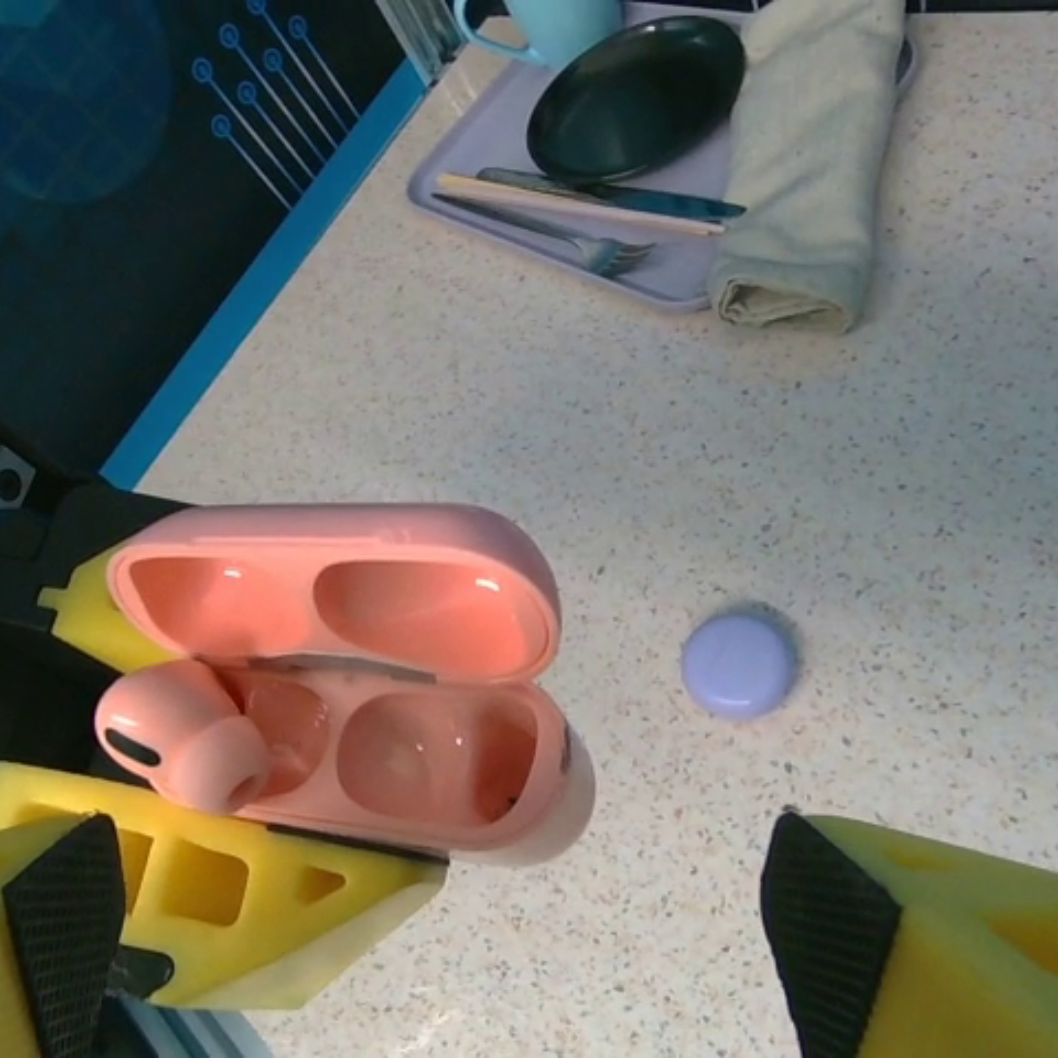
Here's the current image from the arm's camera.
[INFO] the salmon-pink earbud at 170,726 physical width (centimetres): 1.5
[INFO] the black round plate at 655,87 distance from the lavender tray at 490,133 (centimetres): 13.3
[INFO] the lavender tray at 490,133 camera range (centimetres): 66.9
[INFO] longest side of the salmon-pink earbud at 170,726 (centimetres): 2.3
[INFO] distance camera to the salmon-pink earbud at 170,726 (centimetres): 11.1
[INFO] the black round plate at 655,87 depth value (centimetres): 59.2
